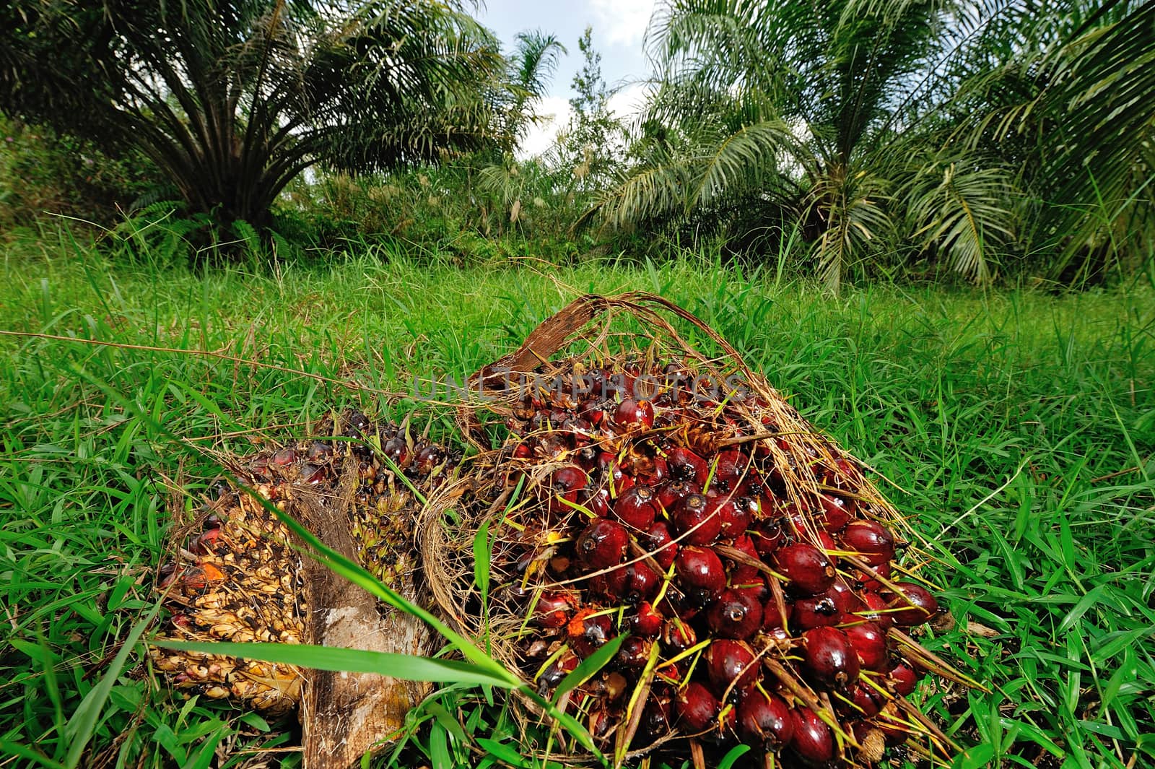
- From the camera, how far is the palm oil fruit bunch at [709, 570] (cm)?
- about 30.6 cm
